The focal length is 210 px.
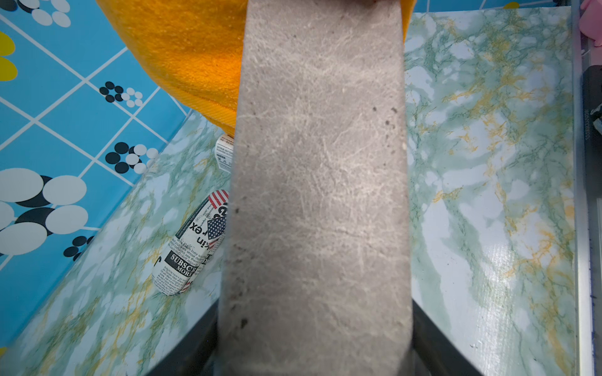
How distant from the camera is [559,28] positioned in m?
0.368

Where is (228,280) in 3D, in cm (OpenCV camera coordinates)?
(-2.7, 3.2, 6.9)

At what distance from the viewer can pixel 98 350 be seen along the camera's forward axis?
0.317m

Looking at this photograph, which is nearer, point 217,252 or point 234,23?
point 234,23

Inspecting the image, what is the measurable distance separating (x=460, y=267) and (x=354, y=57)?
10.61 inches

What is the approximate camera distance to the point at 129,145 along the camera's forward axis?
487 millimetres

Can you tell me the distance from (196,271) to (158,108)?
0.407 m

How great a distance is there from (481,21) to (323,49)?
0.542 metres

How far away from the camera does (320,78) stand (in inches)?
3.28

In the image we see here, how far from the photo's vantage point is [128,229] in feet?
1.348

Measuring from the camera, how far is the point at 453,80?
375mm

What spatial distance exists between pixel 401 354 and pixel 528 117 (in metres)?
0.402

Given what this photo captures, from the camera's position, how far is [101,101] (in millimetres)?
429

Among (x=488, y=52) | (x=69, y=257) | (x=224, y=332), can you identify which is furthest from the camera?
(x=69, y=257)

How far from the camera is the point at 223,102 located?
0.489 feet

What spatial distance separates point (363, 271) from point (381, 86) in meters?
0.064

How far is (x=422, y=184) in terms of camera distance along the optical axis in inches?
12.01

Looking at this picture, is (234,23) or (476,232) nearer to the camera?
(234,23)

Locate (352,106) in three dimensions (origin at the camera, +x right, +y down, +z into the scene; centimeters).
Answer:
(1.6, -2.5, 8.0)

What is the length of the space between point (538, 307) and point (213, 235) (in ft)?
1.340

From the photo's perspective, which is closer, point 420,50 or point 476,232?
point 476,232

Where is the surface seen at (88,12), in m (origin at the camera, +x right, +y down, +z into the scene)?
(-0.409, -0.283, 0.386)

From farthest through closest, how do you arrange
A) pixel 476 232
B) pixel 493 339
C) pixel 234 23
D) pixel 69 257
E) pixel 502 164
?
pixel 69 257 > pixel 502 164 > pixel 476 232 > pixel 493 339 > pixel 234 23
